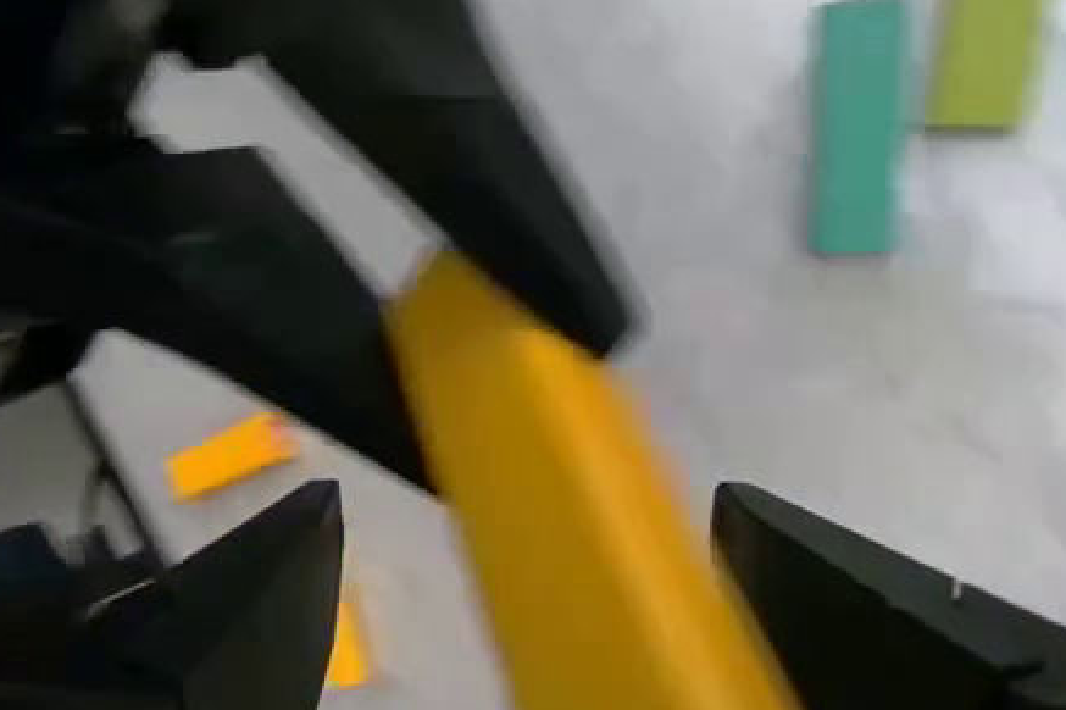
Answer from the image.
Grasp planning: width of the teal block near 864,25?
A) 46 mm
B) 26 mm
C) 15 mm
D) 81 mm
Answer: B
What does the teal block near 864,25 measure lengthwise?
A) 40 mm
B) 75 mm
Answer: B
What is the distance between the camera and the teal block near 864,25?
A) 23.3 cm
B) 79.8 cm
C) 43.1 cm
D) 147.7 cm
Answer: A
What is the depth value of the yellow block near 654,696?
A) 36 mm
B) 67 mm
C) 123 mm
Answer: B
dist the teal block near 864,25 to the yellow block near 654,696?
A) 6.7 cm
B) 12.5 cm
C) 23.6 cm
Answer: C
